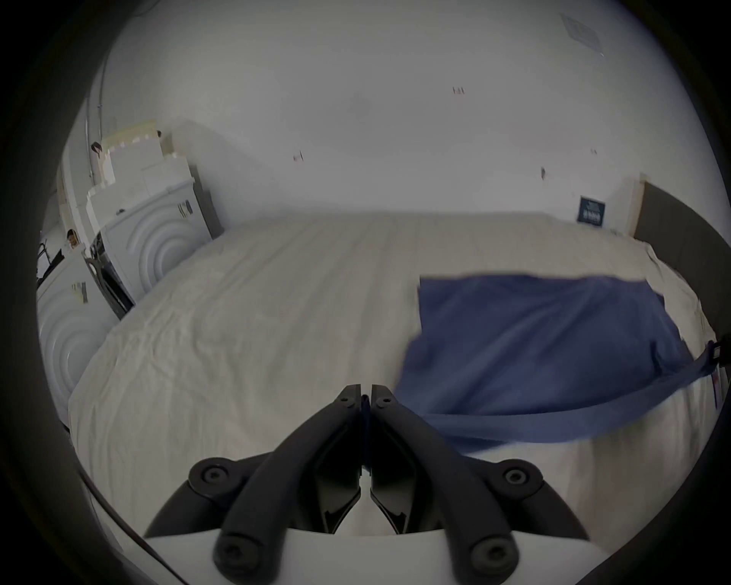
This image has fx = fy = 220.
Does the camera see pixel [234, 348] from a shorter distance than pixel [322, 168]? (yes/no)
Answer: Yes.
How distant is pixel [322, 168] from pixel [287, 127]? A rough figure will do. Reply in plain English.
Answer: From pixel [287, 127] to pixel [322, 168] it is 24 cm.
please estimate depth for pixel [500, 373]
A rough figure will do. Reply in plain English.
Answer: From the viewpoint of this photo, pixel [500, 373] is 20 cm away.
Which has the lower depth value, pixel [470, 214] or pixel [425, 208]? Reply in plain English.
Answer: Measured from the camera, the closer of pixel [470, 214] and pixel [425, 208] is pixel [470, 214].
